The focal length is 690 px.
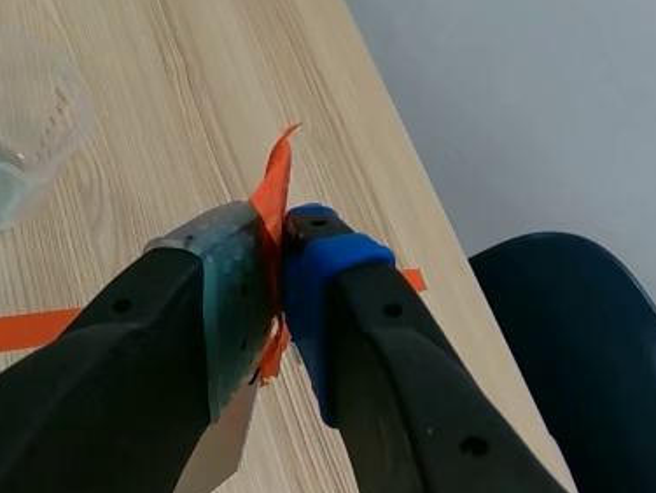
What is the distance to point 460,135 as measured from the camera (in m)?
1.123

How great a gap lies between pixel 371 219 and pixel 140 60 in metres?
0.221

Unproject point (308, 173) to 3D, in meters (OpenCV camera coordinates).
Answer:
(-0.016, -0.059, 0.557)

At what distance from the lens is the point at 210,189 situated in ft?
1.631

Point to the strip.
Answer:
[224, 439]

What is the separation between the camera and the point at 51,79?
1.250 ft

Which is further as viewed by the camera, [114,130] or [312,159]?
[312,159]

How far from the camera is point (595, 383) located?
58.1 centimetres

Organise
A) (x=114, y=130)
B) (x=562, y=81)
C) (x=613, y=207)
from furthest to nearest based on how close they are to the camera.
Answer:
(x=613, y=207)
(x=562, y=81)
(x=114, y=130)

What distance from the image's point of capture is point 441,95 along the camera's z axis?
107.2 cm

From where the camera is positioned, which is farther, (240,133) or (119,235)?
(240,133)

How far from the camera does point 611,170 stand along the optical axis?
111.9 cm

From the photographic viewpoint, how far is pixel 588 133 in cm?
107.2

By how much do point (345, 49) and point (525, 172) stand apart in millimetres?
587

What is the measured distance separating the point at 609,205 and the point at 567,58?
12.34 inches

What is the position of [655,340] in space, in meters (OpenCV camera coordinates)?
(0.279, 0.080, 0.579)

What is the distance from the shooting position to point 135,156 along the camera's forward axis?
47.7cm

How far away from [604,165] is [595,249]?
573mm
